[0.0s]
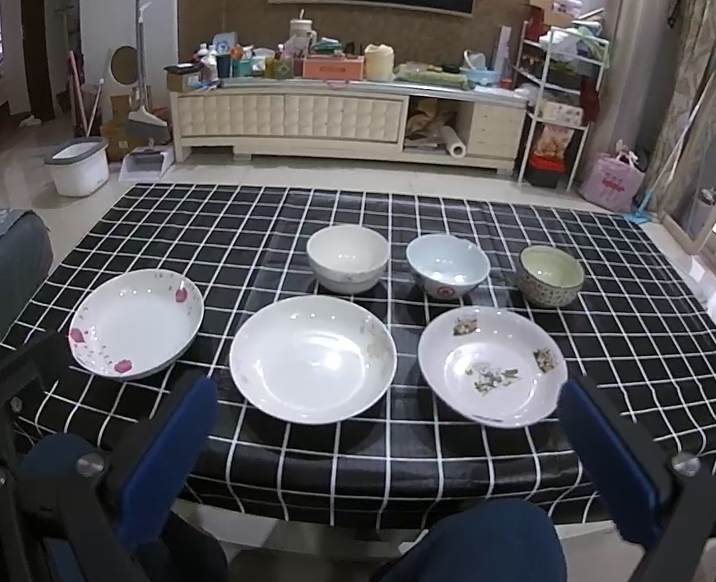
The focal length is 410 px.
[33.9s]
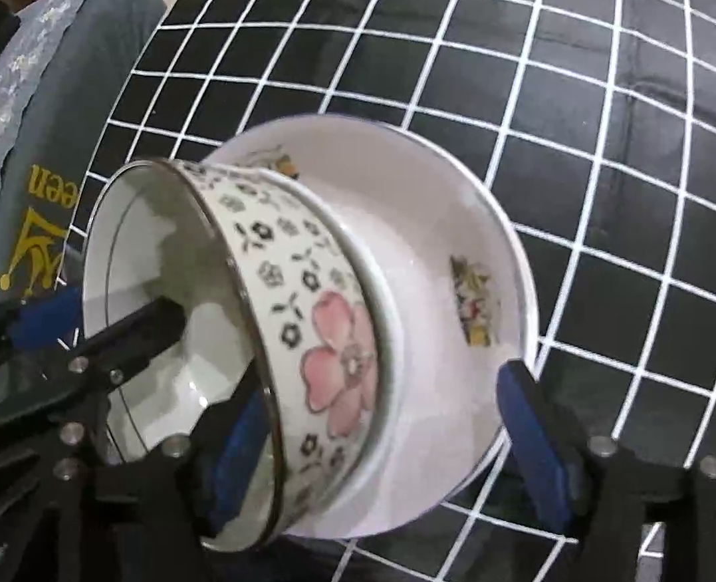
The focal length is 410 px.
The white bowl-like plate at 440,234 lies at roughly 140 mm from the camera.
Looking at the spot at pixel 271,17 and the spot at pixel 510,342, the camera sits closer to the spot at pixel 510,342.
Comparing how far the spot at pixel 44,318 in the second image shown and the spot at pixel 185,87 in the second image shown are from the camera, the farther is the spot at pixel 185,87 in the second image shown.
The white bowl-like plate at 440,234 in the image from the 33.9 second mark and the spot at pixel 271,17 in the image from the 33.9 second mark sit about 195 mm from each other.
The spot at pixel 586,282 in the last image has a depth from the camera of 156 mm.
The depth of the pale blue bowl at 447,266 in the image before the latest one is 587 mm.
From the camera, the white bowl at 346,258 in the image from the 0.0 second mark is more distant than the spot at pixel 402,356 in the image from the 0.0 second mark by 108 mm.
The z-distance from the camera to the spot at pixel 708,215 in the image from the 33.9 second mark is 137 mm.
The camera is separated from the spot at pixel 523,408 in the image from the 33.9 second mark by 92 mm.
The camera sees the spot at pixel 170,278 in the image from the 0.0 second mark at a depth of 514 mm.
